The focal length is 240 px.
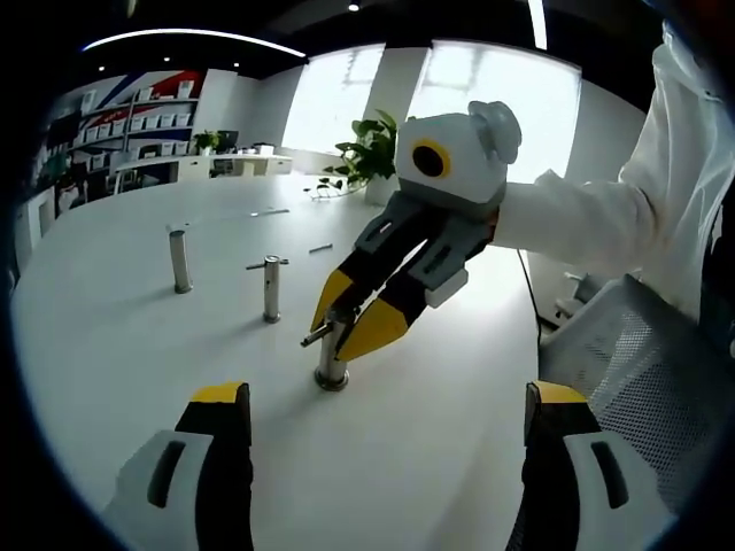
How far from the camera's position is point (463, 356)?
0.238 metres

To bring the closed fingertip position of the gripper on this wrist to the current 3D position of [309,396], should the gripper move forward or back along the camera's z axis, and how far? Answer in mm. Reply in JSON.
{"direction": "forward", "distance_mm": 40}

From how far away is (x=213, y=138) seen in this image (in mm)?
2189

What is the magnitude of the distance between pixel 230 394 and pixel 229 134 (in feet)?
13.620

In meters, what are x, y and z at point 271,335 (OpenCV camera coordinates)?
(-0.099, 0.049, 0.197)

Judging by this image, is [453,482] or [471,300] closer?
[453,482]

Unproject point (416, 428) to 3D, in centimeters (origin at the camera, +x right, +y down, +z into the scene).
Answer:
(2.4, 10.7, 15.2)

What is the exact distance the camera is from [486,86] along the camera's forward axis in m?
1.822

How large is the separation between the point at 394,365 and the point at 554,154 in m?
2.597

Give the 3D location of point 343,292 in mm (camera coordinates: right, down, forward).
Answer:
(-26, 8, 162)

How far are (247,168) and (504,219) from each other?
3915 millimetres

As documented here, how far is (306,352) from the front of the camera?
0.192 m

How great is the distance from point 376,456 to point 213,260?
0.304 m

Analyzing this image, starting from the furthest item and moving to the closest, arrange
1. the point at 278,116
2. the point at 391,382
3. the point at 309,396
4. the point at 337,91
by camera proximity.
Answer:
the point at 278,116 → the point at 337,91 → the point at 391,382 → the point at 309,396

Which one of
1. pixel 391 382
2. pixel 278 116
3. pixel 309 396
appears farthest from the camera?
pixel 278 116

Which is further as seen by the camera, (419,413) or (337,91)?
(337,91)

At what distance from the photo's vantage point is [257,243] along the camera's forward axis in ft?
1.140

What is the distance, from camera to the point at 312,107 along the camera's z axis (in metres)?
3.152

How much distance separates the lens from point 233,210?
465mm

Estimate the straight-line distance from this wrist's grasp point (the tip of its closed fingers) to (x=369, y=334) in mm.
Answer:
40

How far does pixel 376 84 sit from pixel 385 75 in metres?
0.182

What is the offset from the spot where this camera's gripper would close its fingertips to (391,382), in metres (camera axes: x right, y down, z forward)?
(0.003, 0.025, 0.072)

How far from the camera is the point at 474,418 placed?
0.168 meters

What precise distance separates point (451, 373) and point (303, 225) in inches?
15.73

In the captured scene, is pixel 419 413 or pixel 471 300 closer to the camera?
pixel 419 413

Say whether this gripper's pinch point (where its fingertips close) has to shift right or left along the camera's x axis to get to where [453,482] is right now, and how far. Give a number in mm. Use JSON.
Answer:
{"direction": "right", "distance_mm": 43}

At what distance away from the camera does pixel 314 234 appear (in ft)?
1.442
